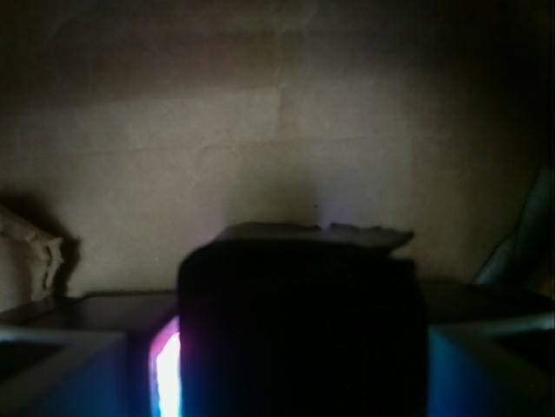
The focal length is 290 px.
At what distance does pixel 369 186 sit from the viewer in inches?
2.58

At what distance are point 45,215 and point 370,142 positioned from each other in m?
0.073

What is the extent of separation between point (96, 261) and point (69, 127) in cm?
2.9

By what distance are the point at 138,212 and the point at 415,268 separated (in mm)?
65

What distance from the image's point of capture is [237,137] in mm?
62

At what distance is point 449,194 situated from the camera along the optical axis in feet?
0.219

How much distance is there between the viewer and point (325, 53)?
5.8cm

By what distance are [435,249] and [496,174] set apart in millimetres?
24

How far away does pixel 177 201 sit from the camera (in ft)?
0.203

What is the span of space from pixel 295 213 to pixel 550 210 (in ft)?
0.217

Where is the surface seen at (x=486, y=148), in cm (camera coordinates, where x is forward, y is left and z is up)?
(6.6, -5.4, 1.5)

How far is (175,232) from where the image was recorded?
0.062 m

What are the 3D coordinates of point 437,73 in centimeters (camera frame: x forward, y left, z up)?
(6.1, -3.9, 3.1)

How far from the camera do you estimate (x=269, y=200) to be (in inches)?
2.51

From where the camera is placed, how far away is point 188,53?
0.181 ft

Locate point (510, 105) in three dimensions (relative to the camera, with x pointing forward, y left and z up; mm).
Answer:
(63, -59, 26)

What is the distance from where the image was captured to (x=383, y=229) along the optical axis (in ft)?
0.217
